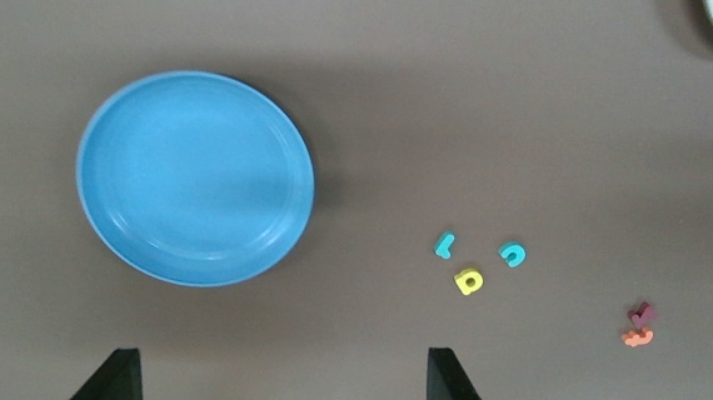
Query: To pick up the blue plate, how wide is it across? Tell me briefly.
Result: The blue plate: about 19.8 centimeters.
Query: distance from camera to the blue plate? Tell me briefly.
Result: About 43.2 centimeters.
